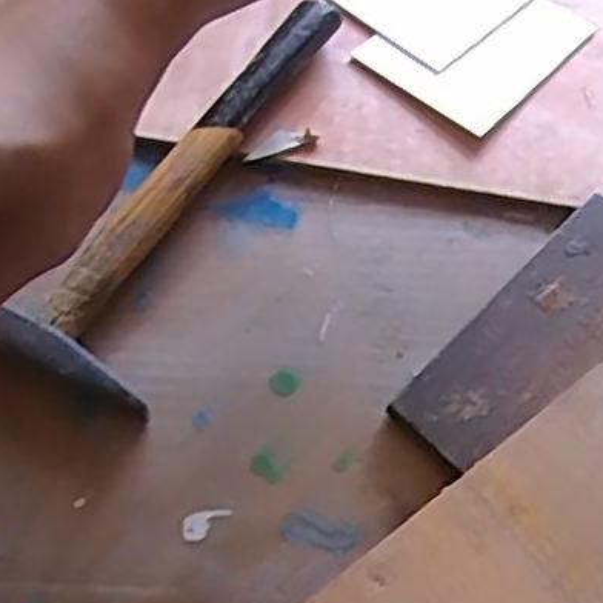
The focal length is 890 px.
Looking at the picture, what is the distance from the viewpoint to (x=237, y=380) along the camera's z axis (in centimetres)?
31.9

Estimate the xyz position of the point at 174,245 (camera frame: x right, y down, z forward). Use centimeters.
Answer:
(-4.9, -2.2, 34.2)

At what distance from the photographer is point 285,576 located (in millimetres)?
290

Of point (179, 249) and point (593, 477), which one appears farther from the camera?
point (179, 249)

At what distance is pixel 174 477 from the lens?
0.30 metres

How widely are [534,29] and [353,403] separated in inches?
8.28

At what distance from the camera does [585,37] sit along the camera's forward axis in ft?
1.34

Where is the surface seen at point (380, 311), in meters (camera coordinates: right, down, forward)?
(0.029, 0.003, 0.337)

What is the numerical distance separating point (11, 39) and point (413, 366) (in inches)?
7.03

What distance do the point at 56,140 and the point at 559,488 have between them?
0.583 ft

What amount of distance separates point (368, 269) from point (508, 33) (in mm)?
147

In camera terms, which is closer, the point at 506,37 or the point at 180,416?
the point at 180,416

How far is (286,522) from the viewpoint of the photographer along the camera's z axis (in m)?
0.30

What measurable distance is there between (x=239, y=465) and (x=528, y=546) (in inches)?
3.67

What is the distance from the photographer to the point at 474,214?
14.24 inches

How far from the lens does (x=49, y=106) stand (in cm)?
21.9

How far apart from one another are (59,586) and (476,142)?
23.3 cm

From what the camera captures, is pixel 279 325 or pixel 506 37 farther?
pixel 506 37

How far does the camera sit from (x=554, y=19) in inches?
16.41

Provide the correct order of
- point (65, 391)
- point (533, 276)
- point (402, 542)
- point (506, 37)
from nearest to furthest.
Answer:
point (402, 542)
point (65, 391)
point (533, 276)
point (506, 37)

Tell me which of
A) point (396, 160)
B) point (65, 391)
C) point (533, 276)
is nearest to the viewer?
point (65, 391)

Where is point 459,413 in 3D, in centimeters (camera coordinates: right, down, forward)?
(5.2, 3.6, 30.8)

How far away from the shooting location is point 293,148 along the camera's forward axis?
365 millimetres
